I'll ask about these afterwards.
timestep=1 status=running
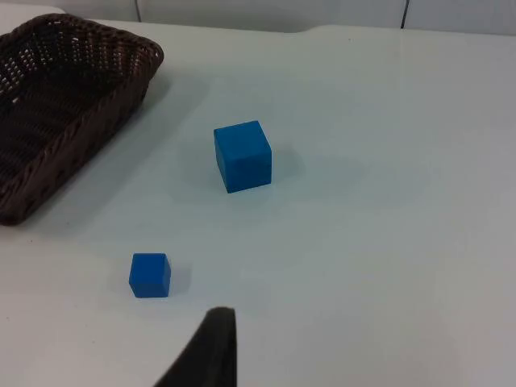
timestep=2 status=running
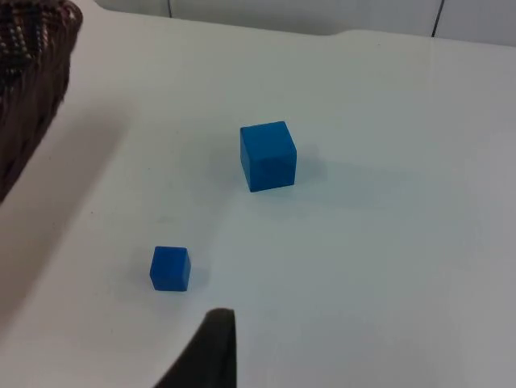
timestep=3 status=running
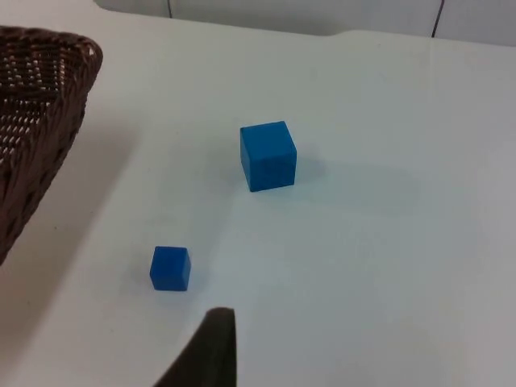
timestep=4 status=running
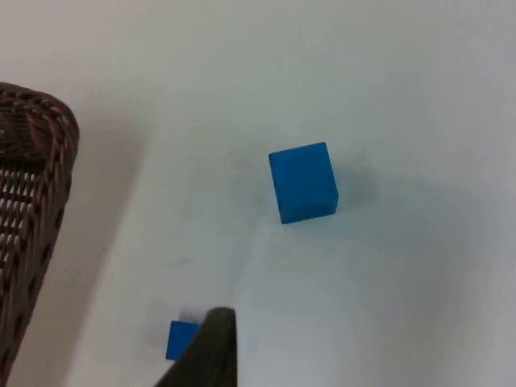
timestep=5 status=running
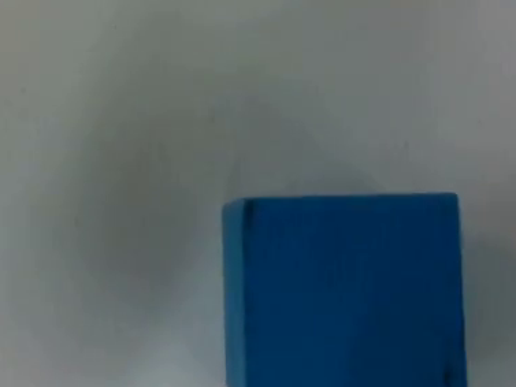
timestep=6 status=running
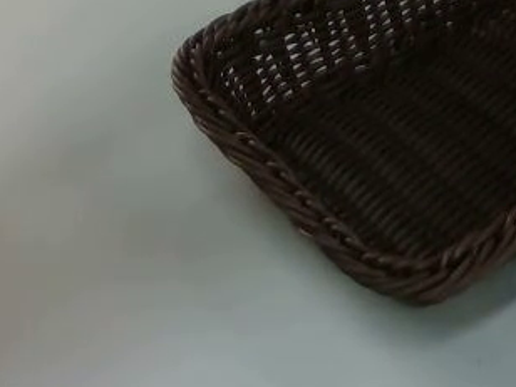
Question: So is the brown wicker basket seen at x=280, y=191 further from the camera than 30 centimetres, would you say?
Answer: Yep.

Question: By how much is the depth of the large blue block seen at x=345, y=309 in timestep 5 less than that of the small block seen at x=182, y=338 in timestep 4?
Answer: 21.3 centimetres.

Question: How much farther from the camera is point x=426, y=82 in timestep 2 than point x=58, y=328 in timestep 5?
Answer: 42.8 centimetres.

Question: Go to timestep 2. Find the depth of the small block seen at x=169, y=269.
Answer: Approximately 42.7 centimetres.

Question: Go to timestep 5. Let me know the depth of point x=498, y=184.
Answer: Approximately 23.7 centimetres.

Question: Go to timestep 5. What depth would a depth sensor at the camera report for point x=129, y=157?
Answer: Approximately 22.5 centimetres.

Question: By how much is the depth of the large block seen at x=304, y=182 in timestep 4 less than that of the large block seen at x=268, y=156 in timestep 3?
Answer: 8.8 centimetres.

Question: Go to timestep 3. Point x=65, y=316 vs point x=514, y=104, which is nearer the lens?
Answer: Point x=65, y=316.

